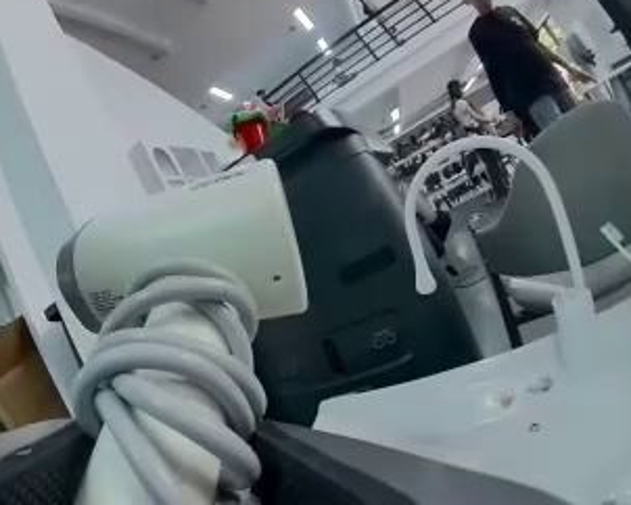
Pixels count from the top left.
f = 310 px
<question>From the camera, how far is the surface at <101, 268>? A rough figure will do.</question>
<answer>0.10 m</answer>
<question>Please verify whether the lens is less than 0.4 m from the surface at <404, 418>. Yes or no?</question>
<answer>No</answer>
<question>Camera-wise, the surface at <147, 430> or the surface at <341, 257>, which is closer?</question>
<answer>The surface at <147, 430></answer>
